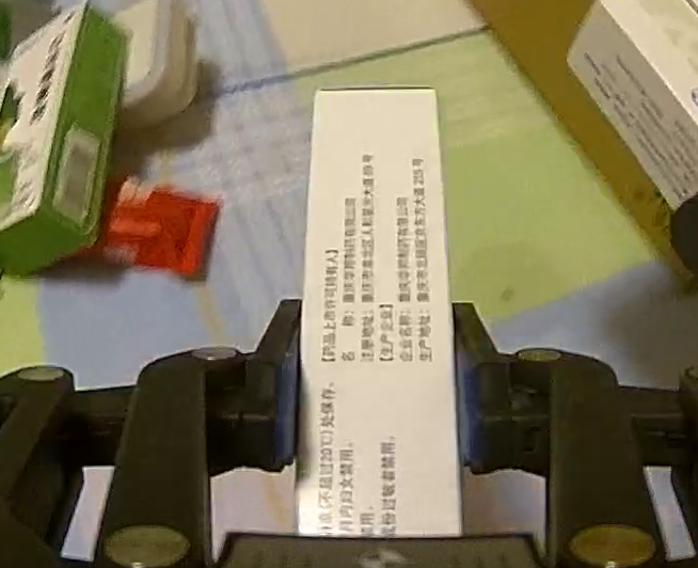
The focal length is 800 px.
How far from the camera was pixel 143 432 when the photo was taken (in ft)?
0.283

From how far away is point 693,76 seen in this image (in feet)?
0.595

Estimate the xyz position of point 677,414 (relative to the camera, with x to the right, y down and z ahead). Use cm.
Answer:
(4.1, 1.8, 9.5)

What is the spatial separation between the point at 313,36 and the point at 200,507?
378 mm

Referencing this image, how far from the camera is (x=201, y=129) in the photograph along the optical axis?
1.232 ft

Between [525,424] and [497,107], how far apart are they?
12.16 inches

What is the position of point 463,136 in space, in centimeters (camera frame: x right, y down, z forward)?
(5.6, -7.1, 37.9)

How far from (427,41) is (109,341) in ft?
0.772

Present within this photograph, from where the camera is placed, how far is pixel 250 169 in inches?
14.28

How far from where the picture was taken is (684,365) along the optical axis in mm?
307

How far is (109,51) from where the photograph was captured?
0.332m

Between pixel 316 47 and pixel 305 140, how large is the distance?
0.068 m

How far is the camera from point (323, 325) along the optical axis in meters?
0.140

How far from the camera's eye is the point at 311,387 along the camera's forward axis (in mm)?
135

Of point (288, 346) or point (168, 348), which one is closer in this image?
point (288, 346)

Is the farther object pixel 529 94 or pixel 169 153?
pixel 529 94

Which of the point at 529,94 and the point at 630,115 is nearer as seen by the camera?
the point at 630,115
